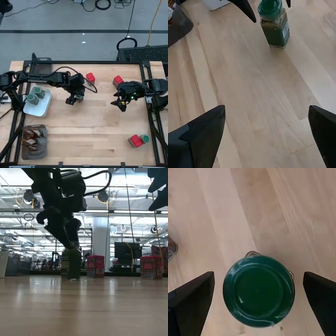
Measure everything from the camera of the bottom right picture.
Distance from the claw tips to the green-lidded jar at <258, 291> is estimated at 19 millimetres.
